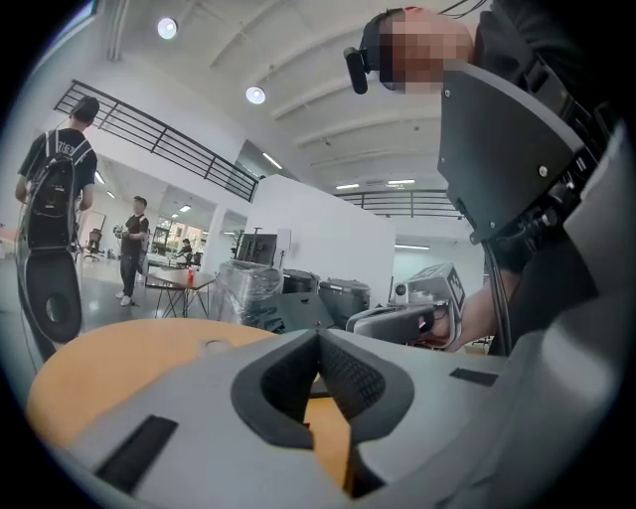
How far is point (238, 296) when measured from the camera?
1.416 meters

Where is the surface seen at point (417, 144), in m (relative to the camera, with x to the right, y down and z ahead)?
(4.313, -4.552, 4.899)

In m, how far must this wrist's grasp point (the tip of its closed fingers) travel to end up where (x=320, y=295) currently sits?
1.925

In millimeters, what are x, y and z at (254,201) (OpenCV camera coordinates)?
(-2211, -1743, 4927)

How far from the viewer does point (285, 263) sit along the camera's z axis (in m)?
3.681

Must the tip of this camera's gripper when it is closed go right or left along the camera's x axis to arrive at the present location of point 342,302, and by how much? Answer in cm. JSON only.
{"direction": "right", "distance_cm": 30.4}

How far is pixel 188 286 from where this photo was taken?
1.385 metres

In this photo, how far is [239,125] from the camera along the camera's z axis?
4.198 metres

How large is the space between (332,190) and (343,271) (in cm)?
780.1

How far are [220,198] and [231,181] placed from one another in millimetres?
964

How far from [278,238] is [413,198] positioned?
14.723 ft

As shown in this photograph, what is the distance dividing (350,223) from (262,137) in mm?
5394

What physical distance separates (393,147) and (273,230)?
628.9cm

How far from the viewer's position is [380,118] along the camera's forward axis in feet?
14.154

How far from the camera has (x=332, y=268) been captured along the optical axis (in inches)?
121.84

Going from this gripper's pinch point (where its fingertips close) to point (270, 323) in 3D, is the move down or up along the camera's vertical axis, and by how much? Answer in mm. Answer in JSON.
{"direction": "down", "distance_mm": 582}

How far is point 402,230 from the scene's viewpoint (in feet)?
13.286

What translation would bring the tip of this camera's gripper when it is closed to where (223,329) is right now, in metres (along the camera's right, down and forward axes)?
(-0.588, 0.435, 0.658)

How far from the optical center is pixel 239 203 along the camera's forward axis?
4650 mm

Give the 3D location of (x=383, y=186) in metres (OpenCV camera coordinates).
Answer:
(3.657, -3.573, 7.560)

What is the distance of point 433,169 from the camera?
5.702 m

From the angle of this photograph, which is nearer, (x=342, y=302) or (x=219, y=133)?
(x=342, y=302)

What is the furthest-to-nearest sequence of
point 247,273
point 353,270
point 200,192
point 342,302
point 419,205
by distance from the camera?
point 419,205 → point 200,192 → point 353,270 → point 342,302 → point 247,273

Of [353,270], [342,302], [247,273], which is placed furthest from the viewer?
[353,270]

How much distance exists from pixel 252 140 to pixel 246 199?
240.3cm

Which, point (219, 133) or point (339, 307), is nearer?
point (339, 307)

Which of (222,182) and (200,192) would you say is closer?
(200,192)
